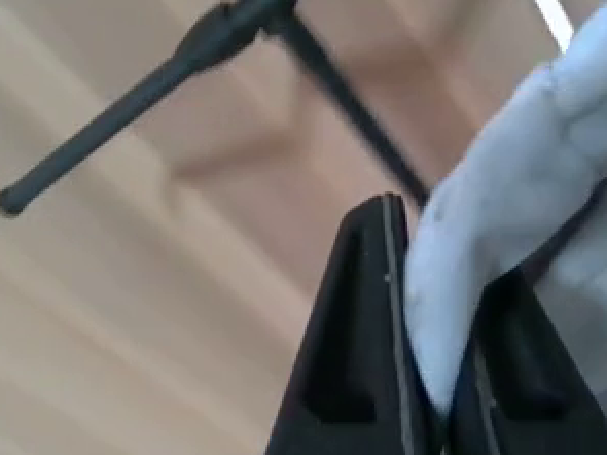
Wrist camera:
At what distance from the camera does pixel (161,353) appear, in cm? 95.2
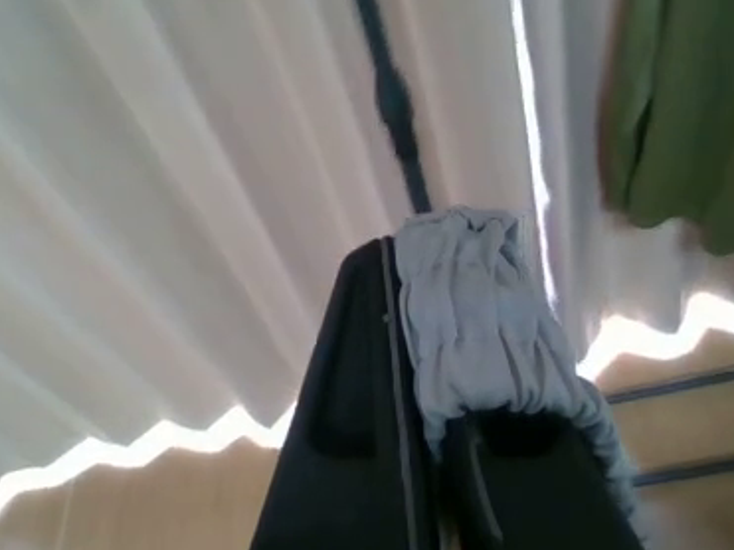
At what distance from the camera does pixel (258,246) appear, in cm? 101.6
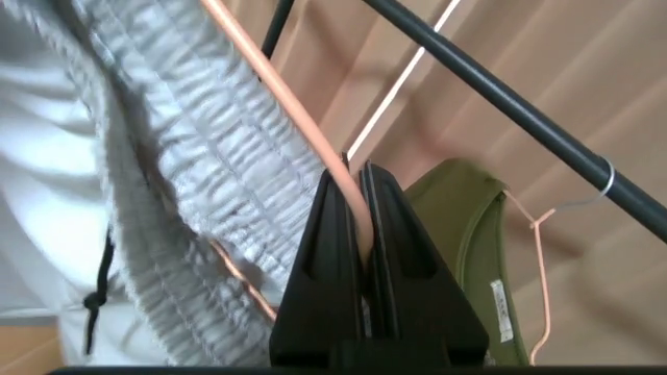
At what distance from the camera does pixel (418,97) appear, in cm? 54.1
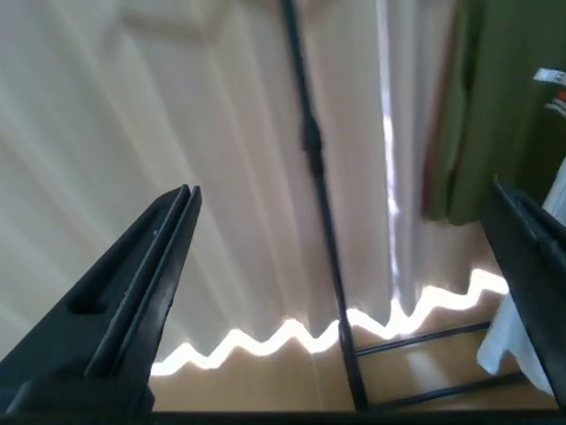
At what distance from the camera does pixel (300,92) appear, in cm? 51.8
